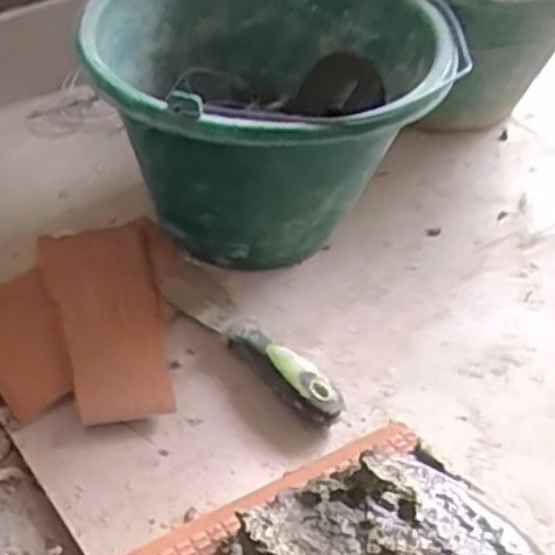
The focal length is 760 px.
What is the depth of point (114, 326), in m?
0.60
